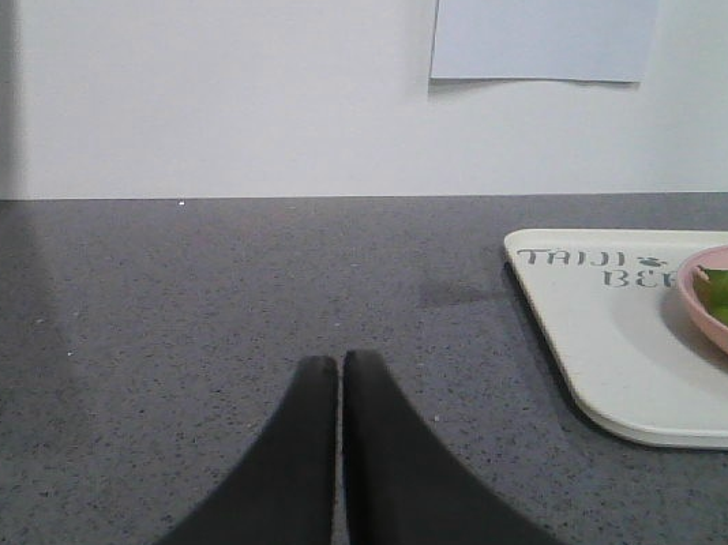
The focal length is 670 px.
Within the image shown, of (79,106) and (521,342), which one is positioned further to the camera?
(79,106)

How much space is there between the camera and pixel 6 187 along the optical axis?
662mm

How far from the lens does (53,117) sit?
638 millimetres

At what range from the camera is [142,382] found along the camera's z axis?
36.2 centimetres

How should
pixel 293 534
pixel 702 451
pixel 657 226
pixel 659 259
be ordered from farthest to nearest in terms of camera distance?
pixel 657 226 > pixel 659 259 > pixel 702 451 > pixel 293 534

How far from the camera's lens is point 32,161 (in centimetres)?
65.4

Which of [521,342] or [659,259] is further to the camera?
[659,259]

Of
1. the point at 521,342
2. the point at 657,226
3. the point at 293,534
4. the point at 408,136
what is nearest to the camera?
the point at 293,534

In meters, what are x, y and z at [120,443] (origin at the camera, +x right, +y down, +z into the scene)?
(-0.113, 0.079, 0.316)

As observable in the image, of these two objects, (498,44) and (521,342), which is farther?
(498,44)

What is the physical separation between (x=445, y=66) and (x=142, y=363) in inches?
16.40

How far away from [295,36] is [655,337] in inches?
16.16

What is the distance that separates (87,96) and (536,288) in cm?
45.2

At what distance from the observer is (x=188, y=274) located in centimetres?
49.2

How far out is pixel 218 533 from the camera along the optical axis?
67 mm

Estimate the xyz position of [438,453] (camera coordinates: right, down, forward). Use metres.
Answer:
(0.009, 0.022, 0.086)

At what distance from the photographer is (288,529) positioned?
68 mm

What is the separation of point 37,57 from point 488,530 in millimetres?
670

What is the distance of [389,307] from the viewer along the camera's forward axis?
1.494 feet

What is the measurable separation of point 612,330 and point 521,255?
0.123m

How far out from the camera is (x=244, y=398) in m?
0.350

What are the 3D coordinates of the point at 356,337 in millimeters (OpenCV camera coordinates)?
(-5, 39, 414)

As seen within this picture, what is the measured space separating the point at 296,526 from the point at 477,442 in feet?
0.877
